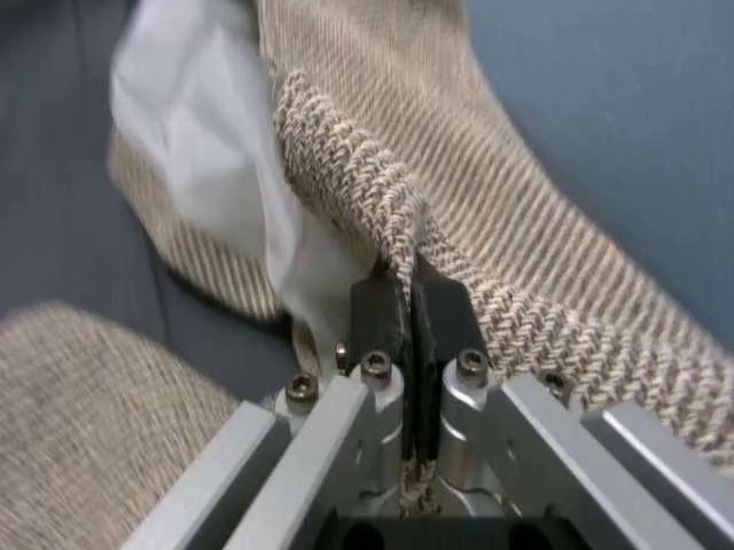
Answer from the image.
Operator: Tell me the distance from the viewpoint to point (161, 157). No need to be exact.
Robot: 20 centimetres
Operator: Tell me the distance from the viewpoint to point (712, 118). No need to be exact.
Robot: 38 centimetres
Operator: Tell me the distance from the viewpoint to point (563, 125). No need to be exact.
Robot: 47 centimetres
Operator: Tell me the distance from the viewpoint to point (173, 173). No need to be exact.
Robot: 19 centimetres
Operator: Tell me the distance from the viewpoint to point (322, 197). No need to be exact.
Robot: 15 centimetres
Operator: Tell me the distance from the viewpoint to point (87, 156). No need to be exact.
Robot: 23 centimetres
